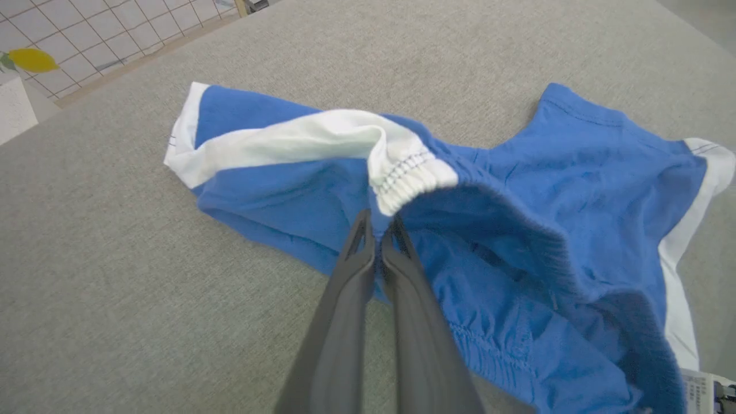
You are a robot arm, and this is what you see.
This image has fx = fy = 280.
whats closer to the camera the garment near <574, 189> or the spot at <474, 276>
The spot at <474, 276>
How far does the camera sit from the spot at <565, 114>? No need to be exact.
21 cm
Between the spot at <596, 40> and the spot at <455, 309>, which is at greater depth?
The spot at <596, 40>
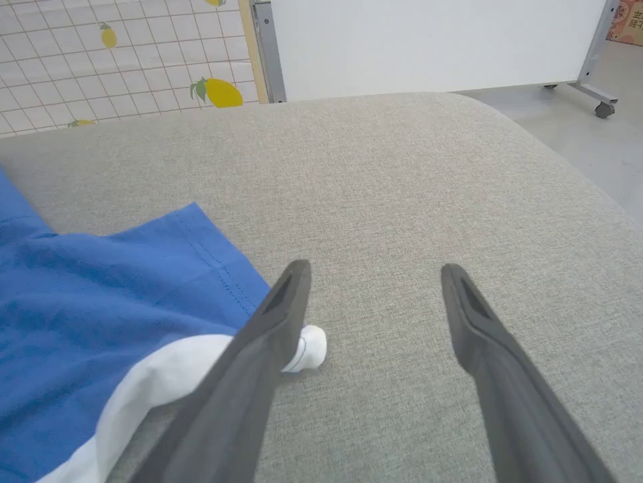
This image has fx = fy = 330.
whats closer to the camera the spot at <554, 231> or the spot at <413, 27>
The spot at <554, 231>
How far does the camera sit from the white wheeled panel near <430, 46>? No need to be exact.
100 cm
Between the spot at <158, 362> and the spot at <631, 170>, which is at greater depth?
The spot at <631, 170>
